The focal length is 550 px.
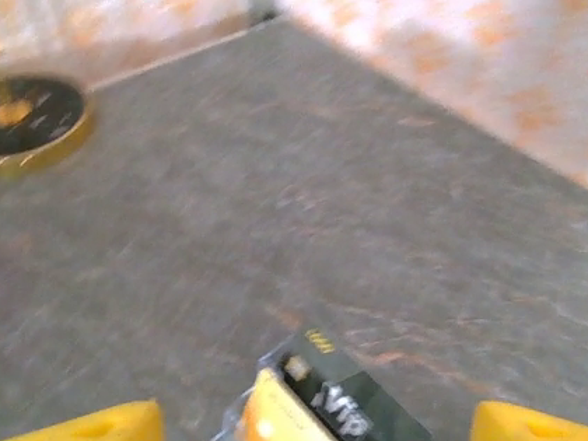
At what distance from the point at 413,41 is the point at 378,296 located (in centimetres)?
33.8

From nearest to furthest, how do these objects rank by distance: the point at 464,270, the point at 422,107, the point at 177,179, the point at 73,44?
the point at 464,270 → the point at 177,179 → the point at 422,107 → the point at 73,44

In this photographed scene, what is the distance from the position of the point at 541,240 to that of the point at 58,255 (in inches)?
16.06

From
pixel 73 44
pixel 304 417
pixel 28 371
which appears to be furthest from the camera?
pixel 73 44

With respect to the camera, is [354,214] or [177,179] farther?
[177,179]

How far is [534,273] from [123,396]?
0.33 meters

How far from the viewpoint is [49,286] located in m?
0.43

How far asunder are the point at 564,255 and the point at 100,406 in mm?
378

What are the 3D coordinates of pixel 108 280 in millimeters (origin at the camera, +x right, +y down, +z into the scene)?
(-146, 48, 438)

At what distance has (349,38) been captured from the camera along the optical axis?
2.311 ft

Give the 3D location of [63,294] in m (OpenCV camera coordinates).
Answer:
(-0.178, 0.057, 0.429)

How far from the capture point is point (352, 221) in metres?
0.48

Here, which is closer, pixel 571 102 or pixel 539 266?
pixel 539 266

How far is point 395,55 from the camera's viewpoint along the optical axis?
652mm

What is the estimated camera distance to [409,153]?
0.55 m

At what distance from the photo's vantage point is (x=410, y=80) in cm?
64.0

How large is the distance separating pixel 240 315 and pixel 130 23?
47.0 cm

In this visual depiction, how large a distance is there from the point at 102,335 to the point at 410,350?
22.4 centimetres

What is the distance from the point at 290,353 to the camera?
0.28m

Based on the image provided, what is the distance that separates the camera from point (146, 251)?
1.507 feet

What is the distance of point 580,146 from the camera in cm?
51.1

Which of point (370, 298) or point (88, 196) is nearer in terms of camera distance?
point (370, 298)

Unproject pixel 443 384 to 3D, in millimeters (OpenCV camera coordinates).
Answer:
(103, 113, 371)
